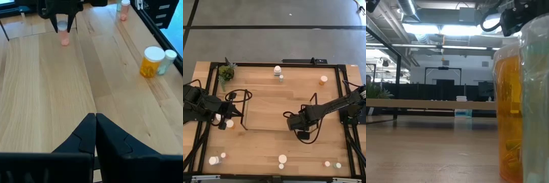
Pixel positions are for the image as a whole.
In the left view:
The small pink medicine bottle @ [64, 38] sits 0.347 meters from the gripper's fingertips.
